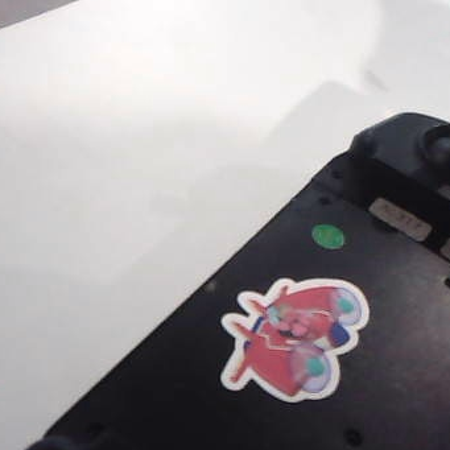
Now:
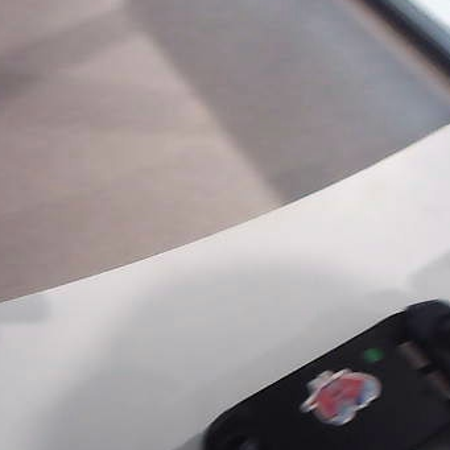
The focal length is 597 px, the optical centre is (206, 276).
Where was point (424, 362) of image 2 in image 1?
[421, 230]
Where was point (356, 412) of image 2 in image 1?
[342, 362]
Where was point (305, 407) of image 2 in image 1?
[230, 380]
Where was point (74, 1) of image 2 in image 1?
out of view
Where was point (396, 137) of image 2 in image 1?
hidden
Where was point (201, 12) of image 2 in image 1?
out of view
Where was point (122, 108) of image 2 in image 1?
out of view
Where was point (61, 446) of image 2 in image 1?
out of view
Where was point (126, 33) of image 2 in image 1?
out of view
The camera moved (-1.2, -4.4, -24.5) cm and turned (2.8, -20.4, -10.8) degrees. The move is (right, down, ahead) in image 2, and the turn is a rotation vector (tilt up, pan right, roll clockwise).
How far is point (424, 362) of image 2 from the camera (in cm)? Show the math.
In image 1: (421, 230)
Lens distortion: small
Corrected for the turn = (421, 230) rotated by (-2.8, 20.4, 10.8) degrees = (712, 326)
Parallax in x = 712 - 424 = 288 px
Pixels from centre = 712 - 206 = 506 px
Depth = (focal length * move right - pixels from centre * move ahead) / parallax = (597 * (-1.2) - 506 * (-24.5)) / 288 = (-716.4 - (-12397)) / 288 = 11680.6 / 288 = 40.6 cm
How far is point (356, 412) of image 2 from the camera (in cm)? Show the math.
In image 1: (342, 362)
Lens distortion: small
Corrected for the turn = (342, 362) rotated by (-2.8, 20.4, 10.8) degrees = (572, 459)
Parallax in x = 572 - 356 = 216 px
Pixels from centre = 572 - 206 = 366 px
Depth = (focal length * move right - pixels from centre * move ahead) / parallax = (597 * (-1.2) - 366 * (-24.5)) / 216 = (-716.4 - (-8967)) / 216 = 8250.6 / 216 = 38.2 cm
